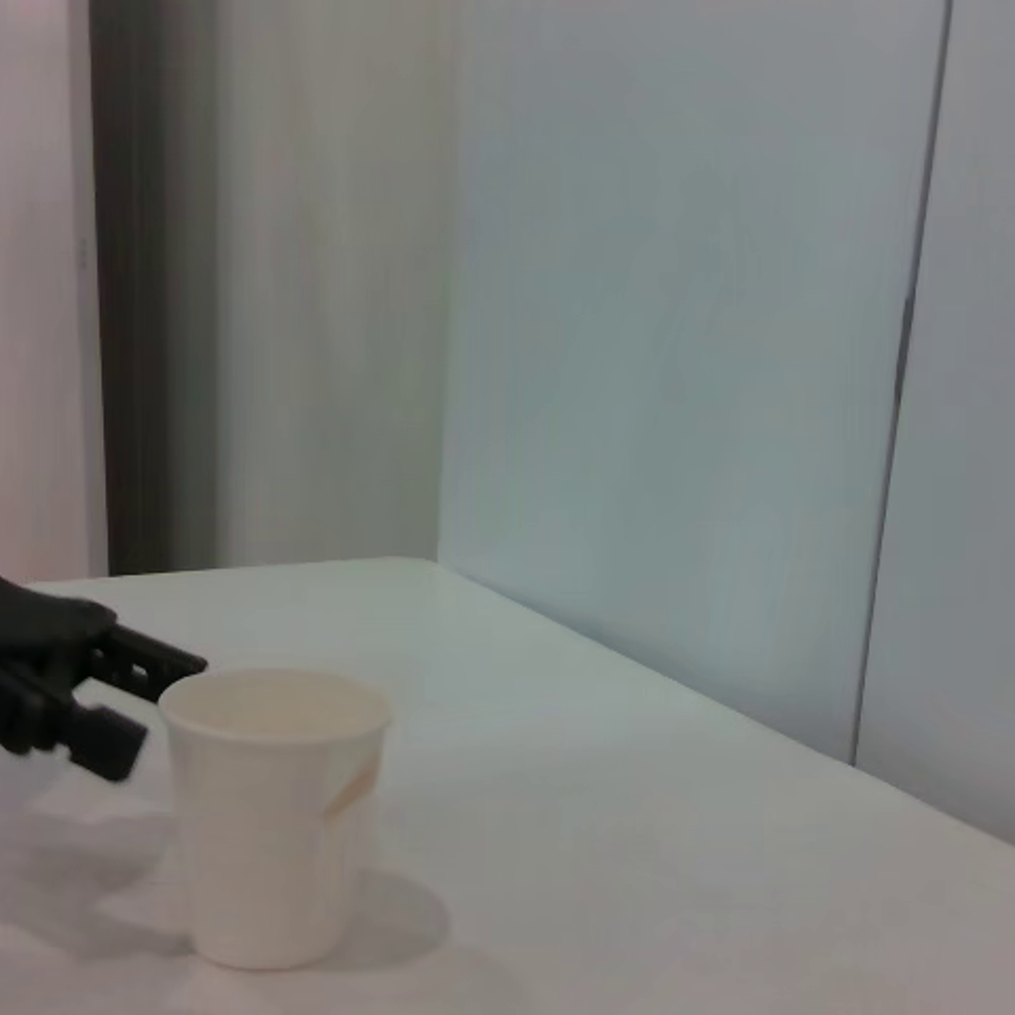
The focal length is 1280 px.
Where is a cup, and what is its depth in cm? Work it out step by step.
Pixel: (275, 749)
Endpoints: (272, 671), (291, 966)
Apparent size = sqrt((291 - 272)^2 + (966 - 671)^2) = 296 px
Physical size: about 9.8 cm
Depth = focal length * physical size / apparent size = 1280 * 9.8 / 296 = 42.4 cm
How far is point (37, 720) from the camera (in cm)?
40.6
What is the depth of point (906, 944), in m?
0.454
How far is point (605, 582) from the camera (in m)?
0.742
